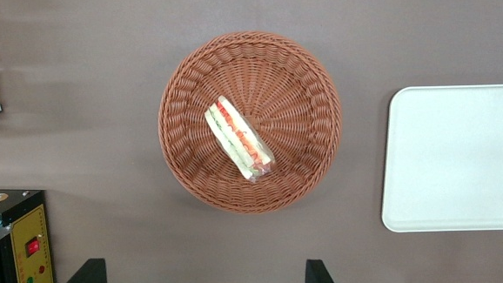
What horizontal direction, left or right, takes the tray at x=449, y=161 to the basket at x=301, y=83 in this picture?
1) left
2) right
1
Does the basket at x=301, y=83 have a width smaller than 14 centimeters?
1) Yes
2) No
2
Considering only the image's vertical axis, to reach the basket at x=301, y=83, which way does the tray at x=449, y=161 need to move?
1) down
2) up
2
